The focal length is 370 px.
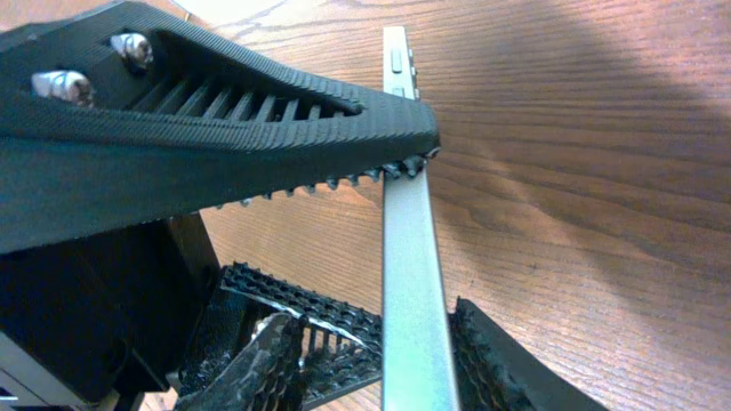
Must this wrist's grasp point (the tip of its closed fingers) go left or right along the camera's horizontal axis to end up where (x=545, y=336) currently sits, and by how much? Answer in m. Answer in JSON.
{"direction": "right", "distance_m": 0.099}

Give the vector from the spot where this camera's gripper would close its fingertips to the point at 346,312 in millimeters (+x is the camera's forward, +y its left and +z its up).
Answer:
(41, 5, -5)

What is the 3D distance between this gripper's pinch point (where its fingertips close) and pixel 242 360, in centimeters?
3.4

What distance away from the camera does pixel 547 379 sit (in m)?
0.060

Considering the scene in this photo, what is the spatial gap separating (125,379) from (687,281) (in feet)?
0.754

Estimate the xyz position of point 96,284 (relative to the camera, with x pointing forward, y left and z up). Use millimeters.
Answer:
(87, 63, -19)

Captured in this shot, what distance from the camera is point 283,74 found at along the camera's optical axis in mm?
79

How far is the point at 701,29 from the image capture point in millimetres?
202

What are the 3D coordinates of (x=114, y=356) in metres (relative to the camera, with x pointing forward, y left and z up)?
(0.092, 0.062, -0.038)

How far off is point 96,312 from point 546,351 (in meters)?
0.201

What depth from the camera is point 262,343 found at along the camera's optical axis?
0.249 ft

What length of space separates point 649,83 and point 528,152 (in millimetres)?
73

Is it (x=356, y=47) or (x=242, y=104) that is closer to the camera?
(x=242, y=104)

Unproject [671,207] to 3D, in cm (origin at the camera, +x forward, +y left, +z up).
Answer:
(18.4, -15.5, -0.2)

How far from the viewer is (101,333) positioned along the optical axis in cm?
8.7

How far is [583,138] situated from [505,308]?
0.111m

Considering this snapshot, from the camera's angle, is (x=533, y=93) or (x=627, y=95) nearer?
(x=627, y=95)

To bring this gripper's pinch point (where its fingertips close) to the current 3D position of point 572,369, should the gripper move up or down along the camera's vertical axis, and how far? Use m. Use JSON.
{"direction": "down", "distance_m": 0.049}

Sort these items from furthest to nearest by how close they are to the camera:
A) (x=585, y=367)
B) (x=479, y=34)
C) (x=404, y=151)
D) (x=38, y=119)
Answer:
(x=479, y=34) > (x=585, y=367) > (x=404, y=151) > (x=38, y=119)

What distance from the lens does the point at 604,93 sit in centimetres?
22.1

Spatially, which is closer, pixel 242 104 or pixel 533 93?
pixel 242 104

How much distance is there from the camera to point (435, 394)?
0.063 m

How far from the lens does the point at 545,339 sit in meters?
0.197

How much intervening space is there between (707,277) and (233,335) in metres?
0.207

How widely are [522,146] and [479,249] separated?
73mm

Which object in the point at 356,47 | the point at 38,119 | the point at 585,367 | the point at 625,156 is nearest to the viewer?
the point at 38,119

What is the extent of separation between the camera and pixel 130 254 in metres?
0.102
